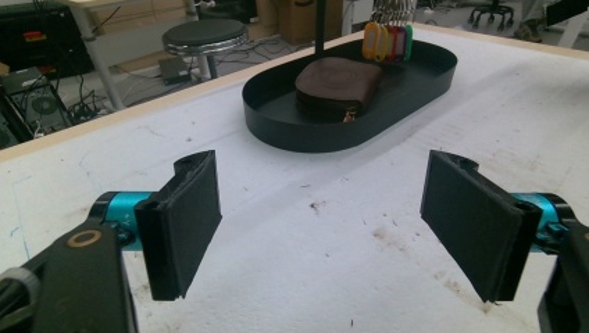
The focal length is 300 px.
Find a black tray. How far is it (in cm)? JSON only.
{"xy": [267, 118], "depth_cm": 27.1}
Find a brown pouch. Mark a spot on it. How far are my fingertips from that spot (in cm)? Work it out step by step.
Where the fingertips would meet: pixel (322, 183), depth ≈ 11.2 cm
Brown pouch: pixel (336, 83), depth ≈ 32.8 cm
Ahead = object depth − fingertip depth = 32.8 − 11.2 = 21.6 cm
Right of the fingertips ≈ 3.7 cm
Down from the fingertips ≈ -9.5 cm
Straight-line distance = √(ahead² + right² + down²) = √(21.6² + 3.7² + (-9.5)²) = 23.9 cm
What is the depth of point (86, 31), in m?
1.33
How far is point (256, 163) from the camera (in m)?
0.27
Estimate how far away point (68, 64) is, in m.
1.74
